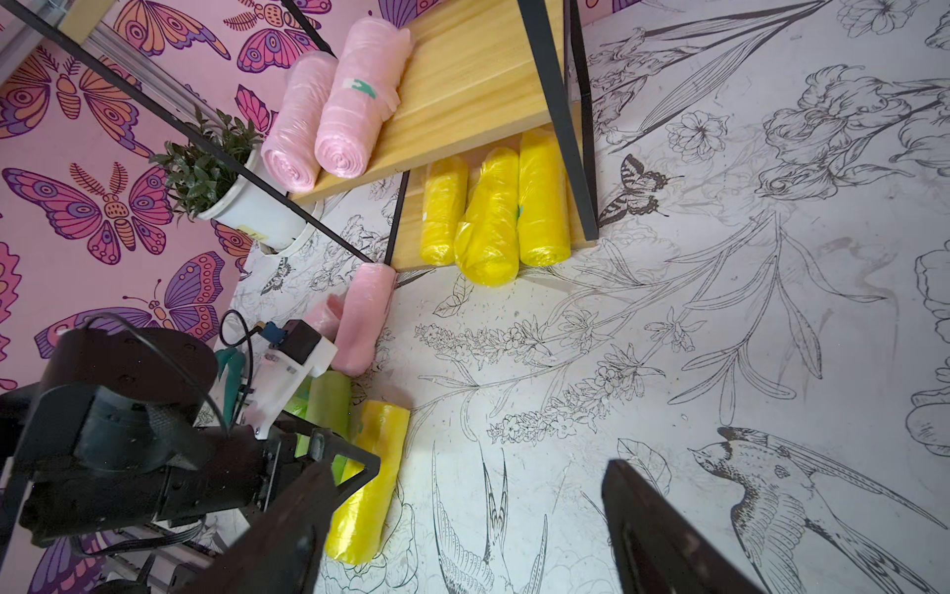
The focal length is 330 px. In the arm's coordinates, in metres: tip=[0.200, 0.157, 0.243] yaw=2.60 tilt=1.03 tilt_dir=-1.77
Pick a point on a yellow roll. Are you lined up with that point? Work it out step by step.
Yellow roll: at (354, 535)
Where the gripper would land if lowered straight down: (606, 479)
Offset right in the picture ~ -0.228 m
Offset up in the picture ~ -0.045 m
Picture right, in the arm's axes = (cos(yaw), sin(yaw)) = (cos(2.60), sin(2.60)) = (-0.857, 0.516)
Picture up, in the arm's axes = (-sin(yaw), cos(yaw)) = (-0.516, -0.857)
Move = offset right * picture right + offset up * picture up = -0.228 * (-0.857, 0.516) + (-0.045) * (-0.516, -0.857) = (0.219, -0.079) m
Target = tip + move = (0.200, 0.157) + (0.219, -0.079) = (0.419, 0.078) m
Length of the move = sqrt(0.219**2 + (-0.079)**2) = 0.233 m
Lined up (within 0.02 m)? 0.233 >= 0.02, so no
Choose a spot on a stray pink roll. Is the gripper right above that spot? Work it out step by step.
Stray pink roll: at (374, 279)
Where the gripper would land if lowered straight down: (606, 479)
Offset right in the picture ~ -0.247 m
Offset up in the picture ~ 0.219 m
Picture right, in the arm's axes = (cos(yaw), sin(yaw)) = (cos(2.60), sin(2.60)) = (-0.857, 0.516)
Picture up, in the arm's axes = (-sin(yaw), cos(yaw)) = (-0.516, -0.857)
Move = offset right * picture right + offset up * picture up = -0.247 * (-0.857, 0.516) + 0.219 * (-0.516, -0.857) = (0.099, -0.315) m
Target = tip + move = (0.200, 0.157) + (0.099, -0.315) = (0.299, -0.158) m
Length of the move = sqrt(0.099**2 + (-0.315)**2) = 0.330 m
Lined up (within 0.02 m)? 0.330 >= 0.02, so no
